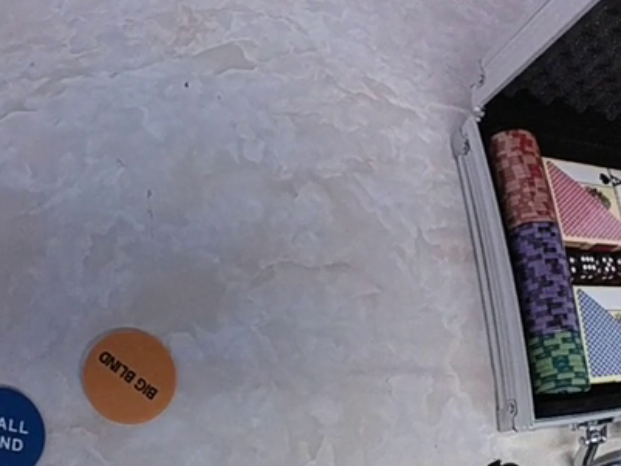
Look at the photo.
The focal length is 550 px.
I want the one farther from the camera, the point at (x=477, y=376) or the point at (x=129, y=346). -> the point at (x=477, y=376)
